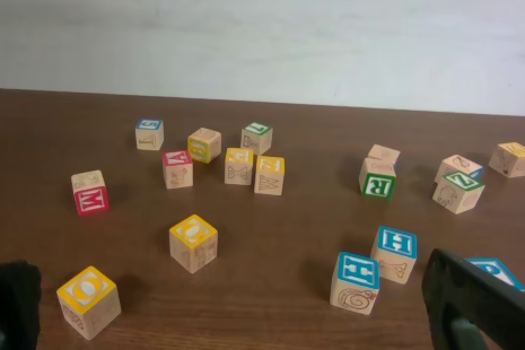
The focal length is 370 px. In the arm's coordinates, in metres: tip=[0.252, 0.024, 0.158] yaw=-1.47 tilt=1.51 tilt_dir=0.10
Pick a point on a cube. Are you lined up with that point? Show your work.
Cube: at (88, 296)
Going straight down, the gripper lands: below the image
Error right in the image ≈ -0.085 m
Error up in the image ≈ 0.100 m
Image right, in the arm's axes = (cos(yaw), sin(yaw)) = (cos(-1.47), sin(-1.47)) = (0.101, -0.995)
Image up, in the arm's axes = (-sin(yaw), cos(yaw)) = (0.995, 0.101)
Move = error right · image right + error up · image up = -0.085 · (0.101, -0.995) + 0.100 · (0.995, 0.101) = (0.091, 0.095) m
Goal = tip + move = (0.252, 0.024) + (0.091, 0.095) = (0.343, 0.119) m
Length of the move = √(0.091² + 0.095²) = 0.132 m
Lined up (within 0.02 m)? 0.132 ≥ 0.02, so no
